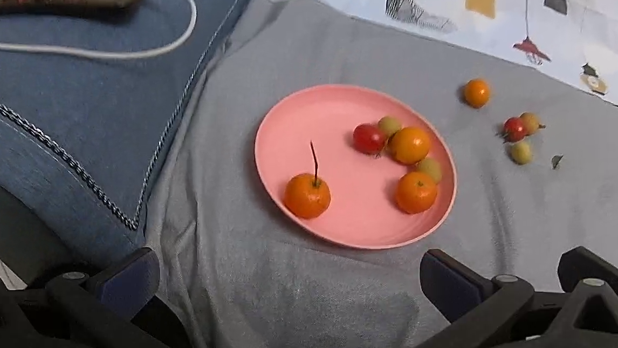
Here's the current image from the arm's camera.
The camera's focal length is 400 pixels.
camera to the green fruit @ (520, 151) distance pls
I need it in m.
0.423
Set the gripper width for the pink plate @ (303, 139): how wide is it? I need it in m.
0.196
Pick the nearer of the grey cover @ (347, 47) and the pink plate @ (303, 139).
pink plate
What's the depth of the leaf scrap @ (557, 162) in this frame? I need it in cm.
43.5
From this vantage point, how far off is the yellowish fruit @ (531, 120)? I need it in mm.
455
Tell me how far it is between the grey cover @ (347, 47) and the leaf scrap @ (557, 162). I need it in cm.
32.1
